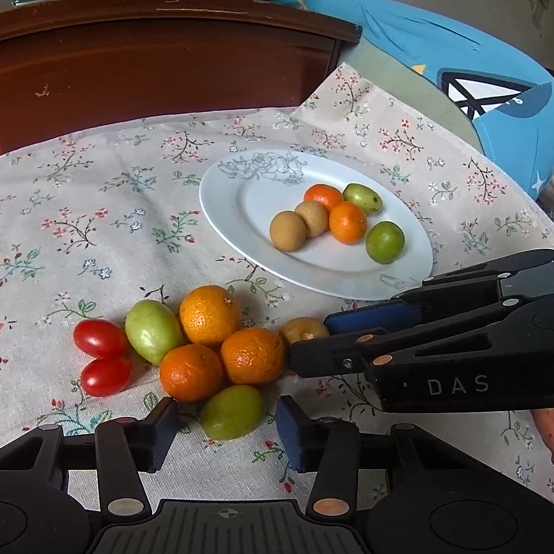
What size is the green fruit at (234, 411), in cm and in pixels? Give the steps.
Real size ~ 3.1 cm
Opposite edges: (203, 431), (261, 396)
Size in the image = sqrt((261 - 203)**2 + (431 - 396)**2) = 68 px
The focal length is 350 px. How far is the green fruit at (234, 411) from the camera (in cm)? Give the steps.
Distance from the camera = focal length * real size / size in the image = 350 * 3.1 / 68 = 16.0 cm
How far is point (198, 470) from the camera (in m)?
0.152
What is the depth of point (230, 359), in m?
0.166
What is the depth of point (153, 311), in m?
0.176
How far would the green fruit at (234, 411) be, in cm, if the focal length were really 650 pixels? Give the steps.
Distance from the camera = focal length * real size / size in the image = 650 * 3.1 / 68 = 29.6 cm
